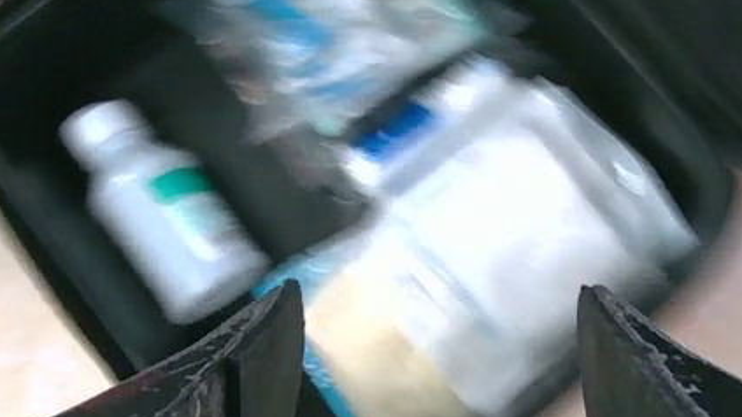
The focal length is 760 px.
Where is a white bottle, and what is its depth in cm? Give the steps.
Position in the image: (156, 205)
Edge pixels: (88, 105), (227, 303)
Size in the image = √((227 − 88)² + (303 − 105)²) = 242 px
Real size ≈ 10.7 cm
Distance = focal length × real size / size in the image = 760 × 10.7 / 242 = 33.6 cm
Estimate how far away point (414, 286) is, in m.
0.319
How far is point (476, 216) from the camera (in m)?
0.314
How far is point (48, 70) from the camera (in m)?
0.332
